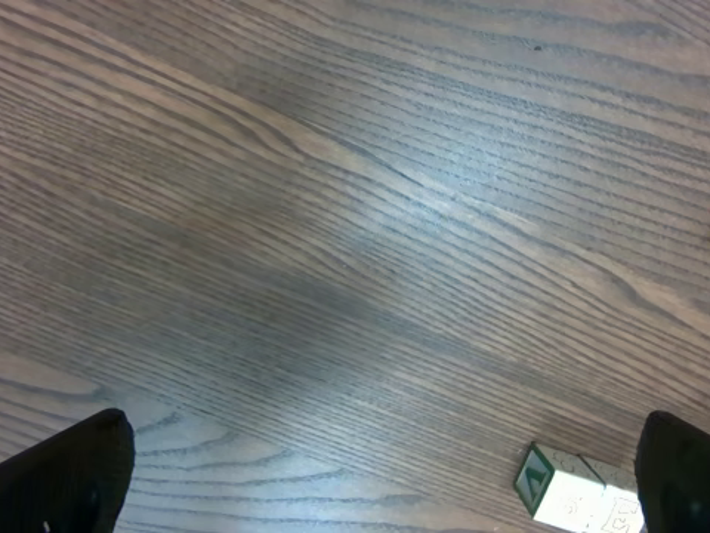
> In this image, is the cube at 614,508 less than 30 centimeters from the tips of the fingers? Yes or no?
Yes
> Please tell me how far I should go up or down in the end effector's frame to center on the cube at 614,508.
15.4 centimeters down
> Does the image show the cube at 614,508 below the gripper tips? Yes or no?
Yes
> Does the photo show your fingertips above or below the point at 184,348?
Below
